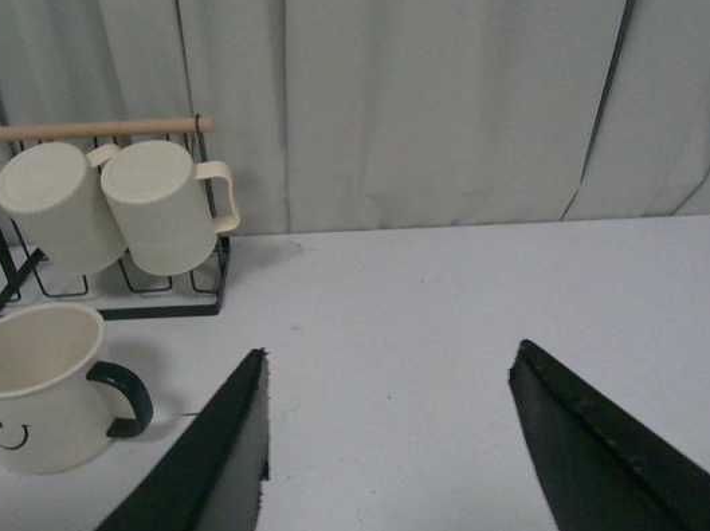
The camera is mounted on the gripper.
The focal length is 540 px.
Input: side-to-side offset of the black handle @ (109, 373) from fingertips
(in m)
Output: 0.147 meters to the left.
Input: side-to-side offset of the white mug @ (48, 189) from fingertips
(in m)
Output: 0.225 meters to the left.
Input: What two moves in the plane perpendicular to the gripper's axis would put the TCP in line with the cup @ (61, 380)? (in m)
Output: 0.170 meters to the left, then 0.171 meters down.
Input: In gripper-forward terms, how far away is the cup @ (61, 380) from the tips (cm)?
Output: 16.2 centimeters.
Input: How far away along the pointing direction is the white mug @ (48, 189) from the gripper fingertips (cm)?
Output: 30.4 centimeters.
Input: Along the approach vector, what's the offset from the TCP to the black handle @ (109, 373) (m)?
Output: 0.178 meters.
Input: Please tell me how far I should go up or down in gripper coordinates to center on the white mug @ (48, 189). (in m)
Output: 0.108 meters down.
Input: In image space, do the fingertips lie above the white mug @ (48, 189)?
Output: No.
